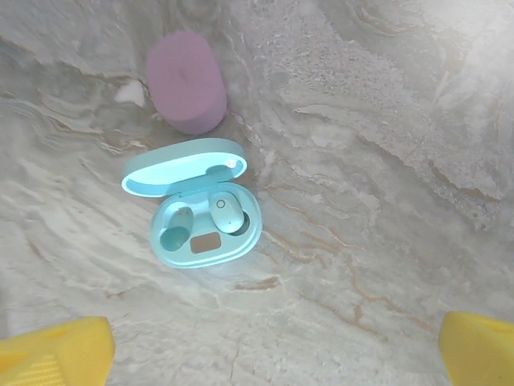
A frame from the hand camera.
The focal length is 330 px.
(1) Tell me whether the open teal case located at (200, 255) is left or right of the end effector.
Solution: left
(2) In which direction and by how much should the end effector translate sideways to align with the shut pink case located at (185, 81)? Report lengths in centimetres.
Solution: left: 4.9 cm
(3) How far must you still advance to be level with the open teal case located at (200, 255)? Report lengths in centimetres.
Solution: 6.9 cm
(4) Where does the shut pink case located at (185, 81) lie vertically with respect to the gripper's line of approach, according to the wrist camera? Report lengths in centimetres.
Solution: up: 5.6 cm
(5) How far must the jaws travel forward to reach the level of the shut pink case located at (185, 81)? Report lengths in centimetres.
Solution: 12.4 cm
